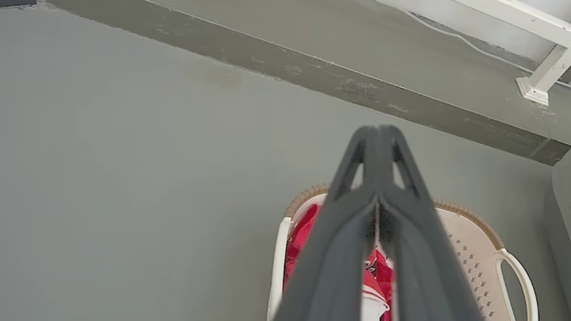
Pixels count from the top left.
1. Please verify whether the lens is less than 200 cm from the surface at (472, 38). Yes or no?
yes
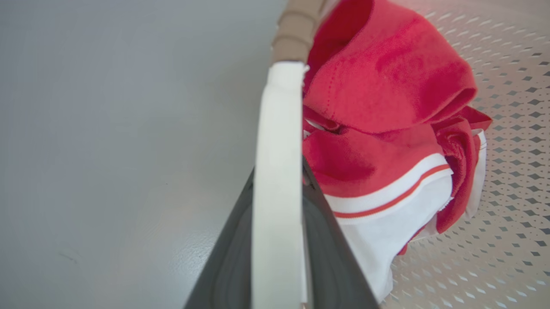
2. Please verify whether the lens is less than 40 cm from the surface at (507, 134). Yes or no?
yes
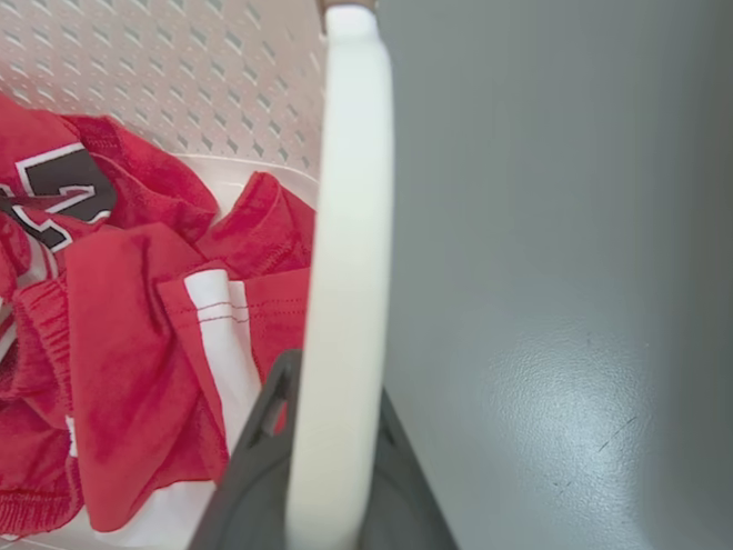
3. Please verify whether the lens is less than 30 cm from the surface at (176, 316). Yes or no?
yes
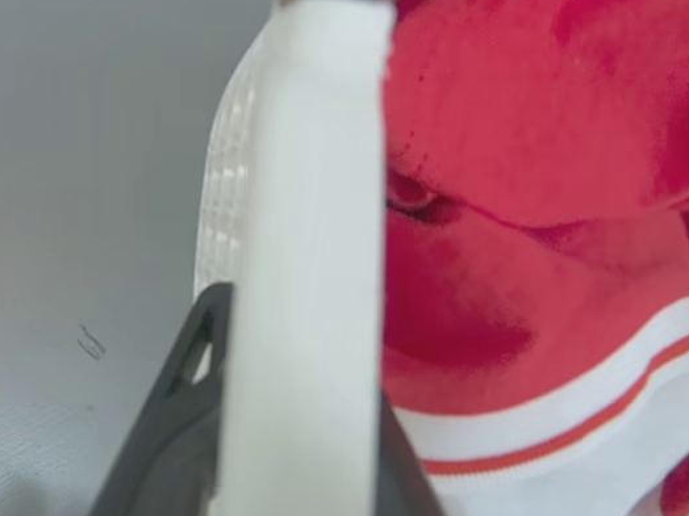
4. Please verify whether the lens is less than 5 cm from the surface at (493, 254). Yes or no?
no
